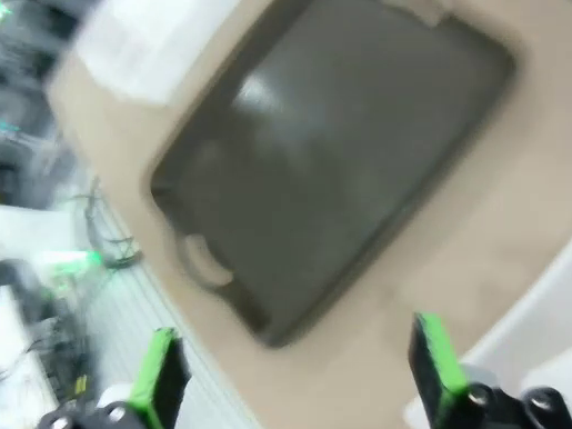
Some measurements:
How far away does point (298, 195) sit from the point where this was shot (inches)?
16.5 inches.
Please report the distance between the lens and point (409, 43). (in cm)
37.8 centimeters.
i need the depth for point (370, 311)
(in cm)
36.5 centimeters.
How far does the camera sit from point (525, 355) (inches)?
11.3 inches.
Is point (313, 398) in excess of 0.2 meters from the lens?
Yep.
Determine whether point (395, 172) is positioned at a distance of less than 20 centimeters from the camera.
Nope.
